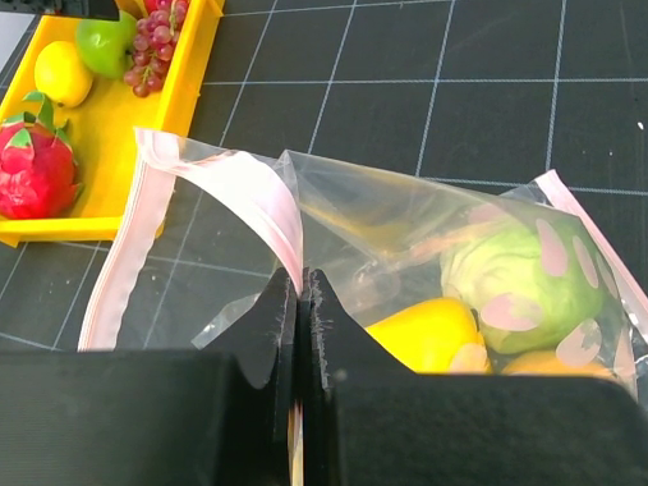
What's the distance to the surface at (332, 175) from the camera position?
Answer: The camera is 18.2 inches from the surface at (332, 175).
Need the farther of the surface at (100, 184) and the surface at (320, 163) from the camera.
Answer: The surface at (100, 184) is the farther one.
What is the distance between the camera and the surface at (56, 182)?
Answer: 20.1 inches.
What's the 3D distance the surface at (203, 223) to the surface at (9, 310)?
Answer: Roughly 9.3 inches.
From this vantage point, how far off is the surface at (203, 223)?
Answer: Its depth is about 19.2 inches.
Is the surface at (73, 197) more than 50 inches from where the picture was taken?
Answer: no
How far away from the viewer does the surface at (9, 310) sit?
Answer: It's about 20.4 inches away.
